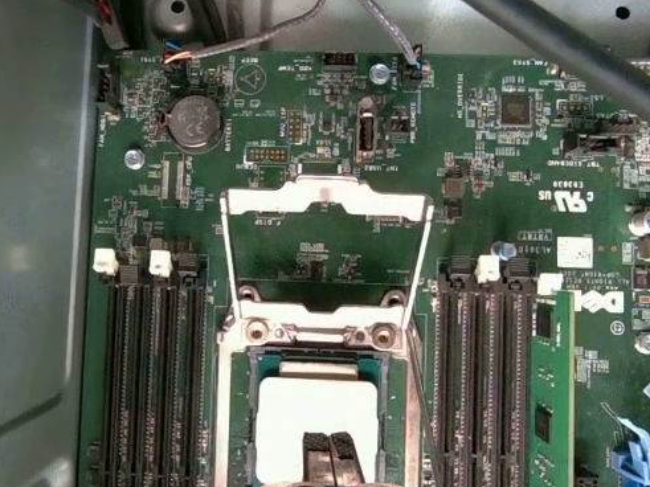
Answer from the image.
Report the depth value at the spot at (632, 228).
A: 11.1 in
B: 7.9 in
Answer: B
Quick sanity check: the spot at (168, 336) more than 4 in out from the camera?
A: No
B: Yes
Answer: B
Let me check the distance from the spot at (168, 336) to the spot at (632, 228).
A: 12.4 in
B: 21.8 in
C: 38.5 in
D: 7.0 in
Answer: D
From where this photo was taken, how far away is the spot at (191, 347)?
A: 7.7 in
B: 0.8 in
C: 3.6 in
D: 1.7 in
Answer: A
